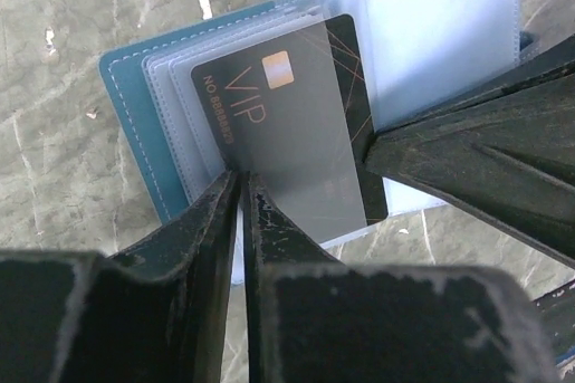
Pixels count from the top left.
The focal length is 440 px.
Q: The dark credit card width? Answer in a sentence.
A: The real-world width of the dark credit card is close to 53 mm.
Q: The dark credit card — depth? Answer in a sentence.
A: The dark credit card has a depth from the camera of 142 mm.
